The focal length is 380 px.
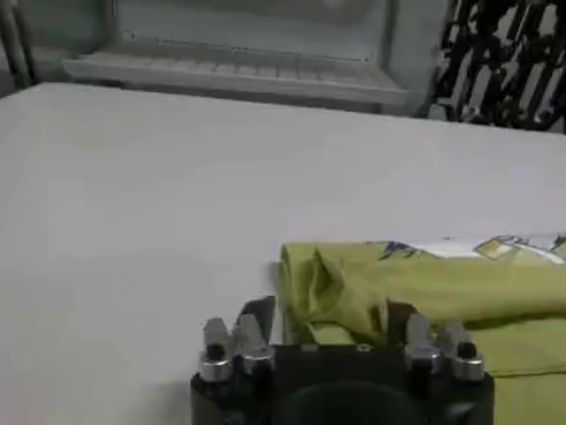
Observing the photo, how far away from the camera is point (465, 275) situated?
257mm

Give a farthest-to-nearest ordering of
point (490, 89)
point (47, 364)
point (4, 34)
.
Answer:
point (490, 89) → point (4, 34) → point (47, 364)

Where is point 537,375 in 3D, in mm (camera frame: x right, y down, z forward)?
(141, 90, 199)

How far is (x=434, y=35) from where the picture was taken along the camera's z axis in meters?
0.92

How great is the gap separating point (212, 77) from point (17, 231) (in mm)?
815

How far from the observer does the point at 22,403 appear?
0.578ft

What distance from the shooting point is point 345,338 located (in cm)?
21.1

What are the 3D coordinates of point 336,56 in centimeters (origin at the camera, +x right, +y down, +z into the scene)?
(18.9, -55.0, 133.7)

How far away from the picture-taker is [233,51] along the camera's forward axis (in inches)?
50.14

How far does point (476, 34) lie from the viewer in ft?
3.63

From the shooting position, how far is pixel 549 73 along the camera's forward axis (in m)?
1.18

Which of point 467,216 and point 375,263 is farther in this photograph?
point 467,216

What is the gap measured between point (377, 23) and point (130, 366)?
136.5 centimetres

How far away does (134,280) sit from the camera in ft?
0.82

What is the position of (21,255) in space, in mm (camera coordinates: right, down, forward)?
(-173, 29, 262)

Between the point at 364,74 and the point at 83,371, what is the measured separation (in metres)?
1.18

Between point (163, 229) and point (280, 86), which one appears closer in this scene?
point (163, 229)

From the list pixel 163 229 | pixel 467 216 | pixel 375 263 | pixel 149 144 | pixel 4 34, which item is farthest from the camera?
pixel 4 34

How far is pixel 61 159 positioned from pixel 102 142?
2.09 inches

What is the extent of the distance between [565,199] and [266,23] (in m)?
1.14

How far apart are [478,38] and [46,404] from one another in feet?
4.28

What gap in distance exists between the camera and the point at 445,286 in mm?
246

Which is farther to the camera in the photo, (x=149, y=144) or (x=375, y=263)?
(x=149, y=144)
